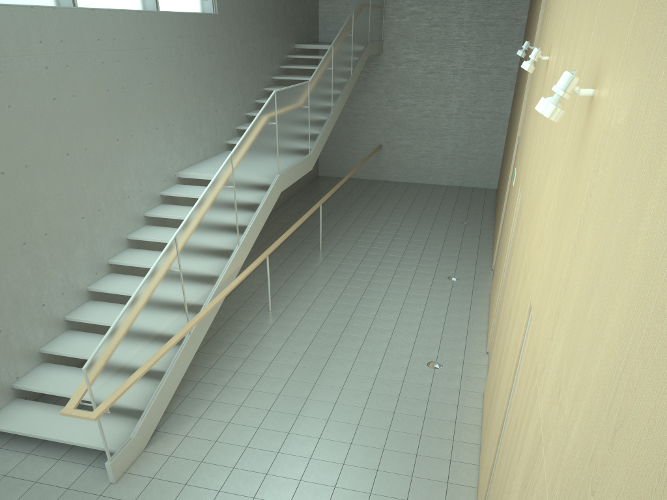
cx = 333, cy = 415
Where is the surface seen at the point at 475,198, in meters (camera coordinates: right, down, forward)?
(3.41, -5.22, 13.27)

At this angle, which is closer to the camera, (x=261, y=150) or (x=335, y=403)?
(x=335, y=403)

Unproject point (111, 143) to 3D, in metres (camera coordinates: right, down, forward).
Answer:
(-2.62, -3.21, 6.53)

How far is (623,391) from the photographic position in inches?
50.2

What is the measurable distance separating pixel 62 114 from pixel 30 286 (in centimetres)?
180

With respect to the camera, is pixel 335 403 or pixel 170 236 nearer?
pixel 335 403

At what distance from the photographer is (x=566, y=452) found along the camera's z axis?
175cm

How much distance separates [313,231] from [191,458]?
7092 mm

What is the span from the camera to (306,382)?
636cm

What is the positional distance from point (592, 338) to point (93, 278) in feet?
20.6

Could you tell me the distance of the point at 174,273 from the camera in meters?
5.38

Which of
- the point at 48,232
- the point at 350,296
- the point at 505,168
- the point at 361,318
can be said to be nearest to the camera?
the point at 48,232

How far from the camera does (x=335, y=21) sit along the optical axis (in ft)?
42.4

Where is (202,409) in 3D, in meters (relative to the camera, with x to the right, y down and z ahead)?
(-1.39, -0.06, 5.88)

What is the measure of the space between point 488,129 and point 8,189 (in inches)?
459

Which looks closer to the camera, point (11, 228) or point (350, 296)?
point (11, 228)

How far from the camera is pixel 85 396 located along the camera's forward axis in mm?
5462

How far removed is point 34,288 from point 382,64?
11.1m

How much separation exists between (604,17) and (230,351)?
208 inches

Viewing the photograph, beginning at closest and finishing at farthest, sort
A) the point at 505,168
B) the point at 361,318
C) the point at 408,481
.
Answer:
the point at 408,481, the point at 361,318, the point at 505,168

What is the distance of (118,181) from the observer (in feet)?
22.2

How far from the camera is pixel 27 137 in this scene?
210 inches

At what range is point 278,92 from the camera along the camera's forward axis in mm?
7240
